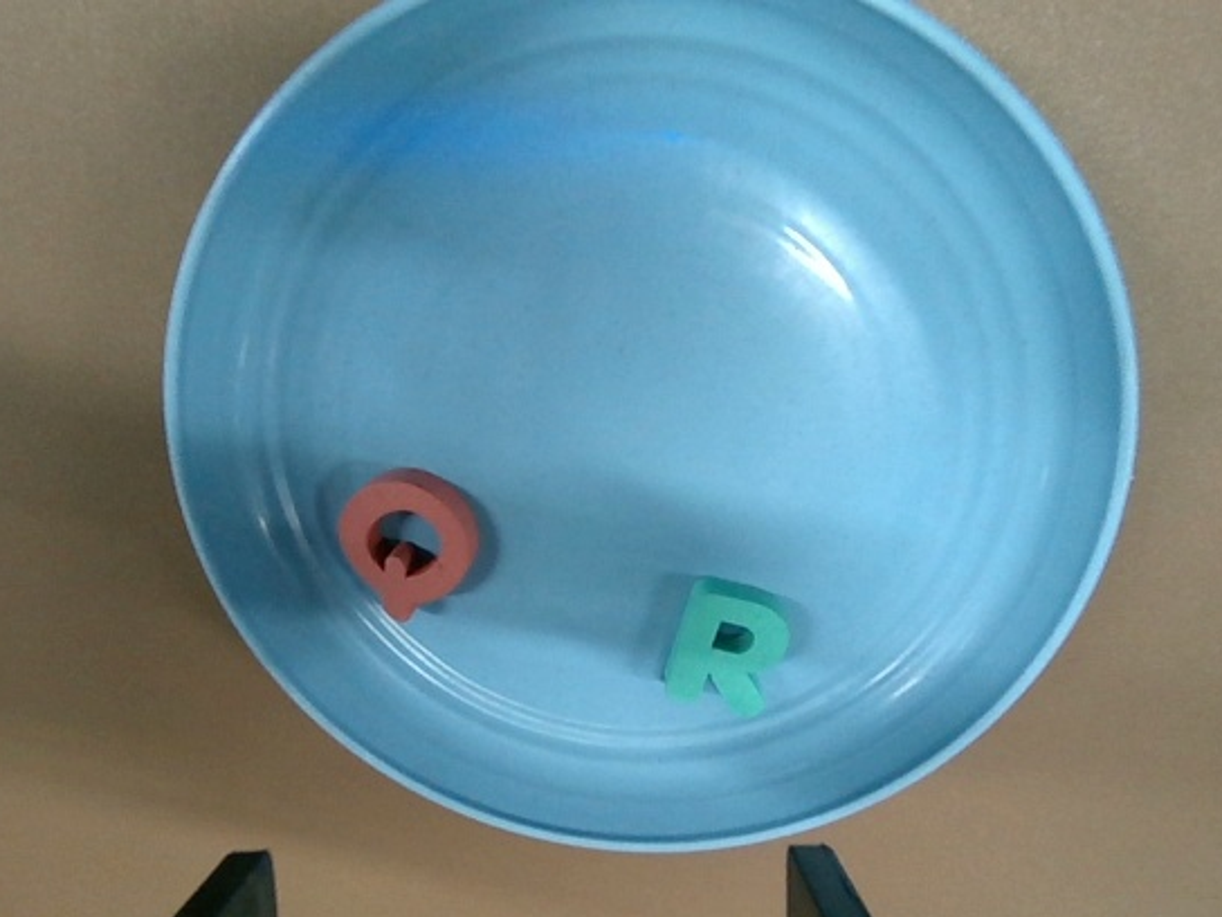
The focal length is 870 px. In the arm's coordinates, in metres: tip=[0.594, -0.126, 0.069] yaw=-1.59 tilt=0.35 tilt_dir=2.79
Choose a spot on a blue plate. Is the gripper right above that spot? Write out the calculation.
Blue plate: at (737, 291)
Spot straight below the gripper: (576, 662)
Gap right in the image ≈ 0.035 m
Gap up in the image ≈ 0.094 m
Image right, in the arm's axes = (cos(yaw), sin(yaw)) = (cos(-1.59), sin(-1.59)) = (-0.019, -1.000)
Image up, in the arm's axes = (-sin(yaw), cos(yaw)) = (1.000, -0.019)
Move = gap right · image right + gap up · image up = 0.035 · (-0.019, -1.000) + 0.094 · (1.000, -0.019) = (0.093, -0.037) m
Target = tip + move = (0.594, -0.126) + (0.093, -0.037) = (0.687, -0.163) m
Length of the move = √(0.093² + (-0.037)²) = 0.100 m
Lined up (within 0.02 m)? 0.100 ≥ 0.02, so no
